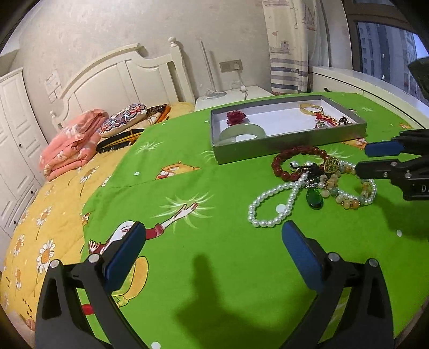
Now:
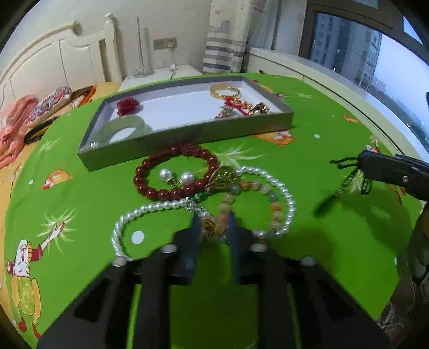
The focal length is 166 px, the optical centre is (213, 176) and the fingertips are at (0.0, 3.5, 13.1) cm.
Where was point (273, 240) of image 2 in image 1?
[363, 205]
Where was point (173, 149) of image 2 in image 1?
[293, 149]
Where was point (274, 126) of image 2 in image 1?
[355, 135]
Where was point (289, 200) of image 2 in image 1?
[373, 183]
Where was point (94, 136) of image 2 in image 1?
[218, 138]
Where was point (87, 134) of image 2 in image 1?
[212, 134]
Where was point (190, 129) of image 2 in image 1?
[305, 135]
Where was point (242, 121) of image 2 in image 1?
[335, 130]
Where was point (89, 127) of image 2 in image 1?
[212, 130]
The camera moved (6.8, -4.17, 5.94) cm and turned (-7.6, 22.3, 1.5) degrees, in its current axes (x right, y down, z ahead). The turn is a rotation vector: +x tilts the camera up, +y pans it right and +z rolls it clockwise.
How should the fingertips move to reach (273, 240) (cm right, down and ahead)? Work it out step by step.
Same point in image 1: (363, 205)
Lens distortion: too large to triangulate
Estimated depth ≈ 12.4 cm
Right of the camera ≈ 4.9 cm
Down from the camera ≈ 5.3 cm
Offset = (right, down, depth) - fingertips = (4.9, 5.3, 12.4) - (0.0, 3.5, 13.1) = (4.9, 1.8, -0.7) cm
Between the fingers? maybe
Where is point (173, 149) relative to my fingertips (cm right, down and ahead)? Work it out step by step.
Same point in image 1: (293, 149)
Lens distortion: too large to triangulate
Estimated depth ≈ 18.0 cm
Right of the camera ≈ -4.6 cm
Down from the camera ≈ -3.0 cm
Offset = (right, down, depth) - fingertips = (-4.6, -3.0, 18.0) - (0.0, 3.5, 13.1) = (-4.6, -6.5, 4.9) cm
Between the fingers? no
